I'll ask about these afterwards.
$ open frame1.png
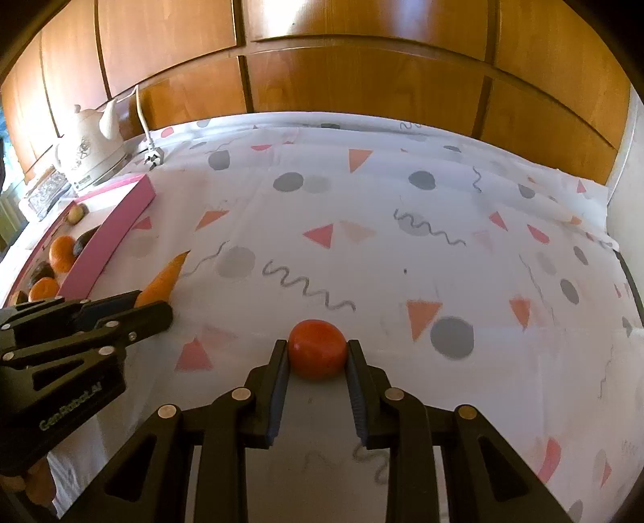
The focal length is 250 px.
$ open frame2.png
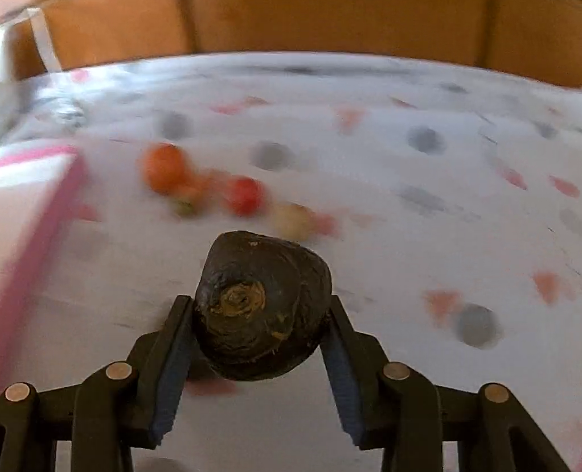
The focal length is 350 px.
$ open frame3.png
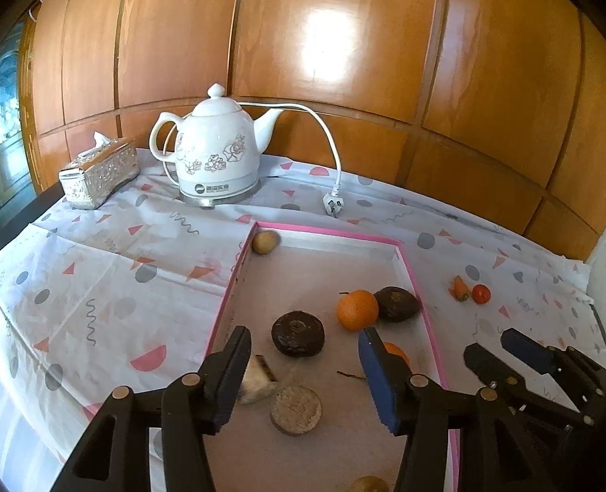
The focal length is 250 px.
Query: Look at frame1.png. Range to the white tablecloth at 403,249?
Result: 17.7 centimeters.
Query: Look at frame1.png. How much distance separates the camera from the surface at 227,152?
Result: I'd say 25.2 centimeters.
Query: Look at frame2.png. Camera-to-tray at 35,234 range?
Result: 19.3 centimeters or so.
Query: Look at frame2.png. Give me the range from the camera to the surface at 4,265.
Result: It's 20.1 centimeters away.
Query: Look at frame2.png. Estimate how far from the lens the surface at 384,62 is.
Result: The camera is 37.6 centimeters from the surface at 384,62.
